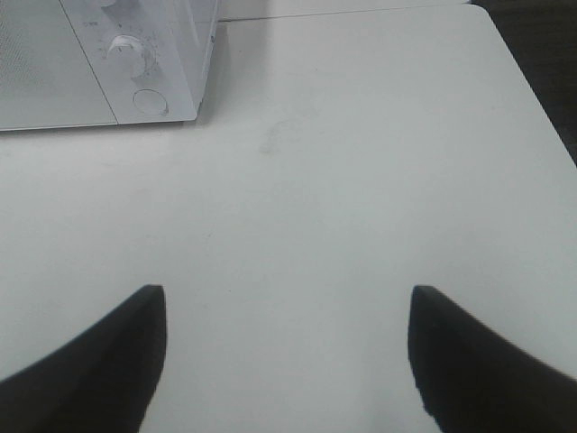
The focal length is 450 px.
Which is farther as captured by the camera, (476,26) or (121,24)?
(476,26)

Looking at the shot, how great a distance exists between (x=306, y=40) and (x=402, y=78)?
0.156m

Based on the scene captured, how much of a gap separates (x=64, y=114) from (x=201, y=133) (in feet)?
0.502

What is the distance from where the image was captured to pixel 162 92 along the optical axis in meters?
0.491

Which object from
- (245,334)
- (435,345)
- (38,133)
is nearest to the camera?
(435,345)

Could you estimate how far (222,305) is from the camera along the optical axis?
38.8 cm

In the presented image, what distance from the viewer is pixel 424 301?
0.368ft

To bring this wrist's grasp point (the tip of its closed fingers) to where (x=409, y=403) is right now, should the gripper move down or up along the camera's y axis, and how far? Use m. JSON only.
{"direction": "down", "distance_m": 0.116}

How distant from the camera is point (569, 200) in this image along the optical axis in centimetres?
43.7

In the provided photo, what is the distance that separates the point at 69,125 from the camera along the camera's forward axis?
52.9cm

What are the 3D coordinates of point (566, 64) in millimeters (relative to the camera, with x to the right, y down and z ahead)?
(1085, -527, 1775)

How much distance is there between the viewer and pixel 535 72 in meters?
1.753

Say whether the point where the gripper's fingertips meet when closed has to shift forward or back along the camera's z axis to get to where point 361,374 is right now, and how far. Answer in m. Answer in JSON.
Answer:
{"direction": "forward", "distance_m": 0.222}

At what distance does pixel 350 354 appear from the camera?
353 millimetres

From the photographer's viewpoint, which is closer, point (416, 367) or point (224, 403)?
point (416, 367)

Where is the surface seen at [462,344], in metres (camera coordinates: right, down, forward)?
(0.035, 0.029, 0.092)

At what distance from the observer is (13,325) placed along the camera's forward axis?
39.0 cm

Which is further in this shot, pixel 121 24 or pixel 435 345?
pixel 121 24

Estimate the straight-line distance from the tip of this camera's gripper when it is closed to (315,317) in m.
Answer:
0.264

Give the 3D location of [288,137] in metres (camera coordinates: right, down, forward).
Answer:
(0.000, -0.071, 0.517)

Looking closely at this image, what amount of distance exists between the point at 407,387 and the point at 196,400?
156mm

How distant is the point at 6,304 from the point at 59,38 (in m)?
0.254

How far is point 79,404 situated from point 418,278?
0.355m

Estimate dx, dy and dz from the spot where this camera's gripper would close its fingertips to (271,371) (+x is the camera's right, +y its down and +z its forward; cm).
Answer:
(-1.3, 10.1, 22.9)

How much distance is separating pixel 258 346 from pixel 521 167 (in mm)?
322

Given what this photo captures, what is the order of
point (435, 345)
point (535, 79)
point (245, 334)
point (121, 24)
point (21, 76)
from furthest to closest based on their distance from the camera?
1. point (535, 79)
2. point (21, 76)
3. point (121, 24)
4. point (245, 334)
5. point (435, 345)

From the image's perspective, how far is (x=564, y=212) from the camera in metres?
0.429
